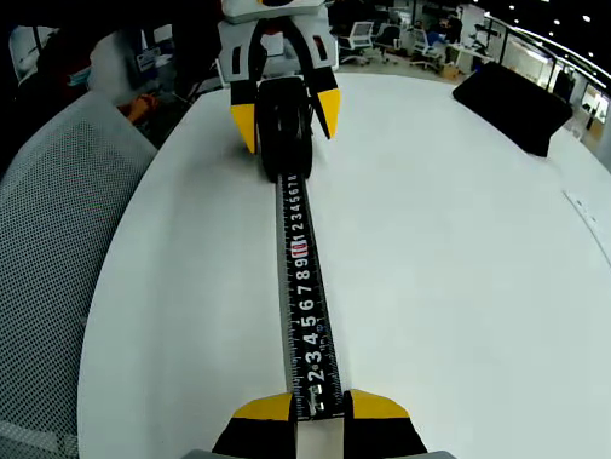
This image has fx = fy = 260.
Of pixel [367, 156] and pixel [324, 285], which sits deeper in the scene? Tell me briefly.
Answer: Pixel [367, 156] is the farther one.
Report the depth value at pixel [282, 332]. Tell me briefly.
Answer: I'd say 13.8 centimetres.
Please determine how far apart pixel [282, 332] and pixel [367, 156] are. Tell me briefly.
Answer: About 18.1 centimetres, straight-line.
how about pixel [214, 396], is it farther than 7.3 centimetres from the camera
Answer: Yep.
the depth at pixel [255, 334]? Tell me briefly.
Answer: The depth is 13.8 centimetres.
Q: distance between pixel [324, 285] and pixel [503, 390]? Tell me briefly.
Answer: My estimate is 13.5 centimetres.
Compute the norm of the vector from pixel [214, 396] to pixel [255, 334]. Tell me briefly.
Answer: roughly 4.5 centimetres
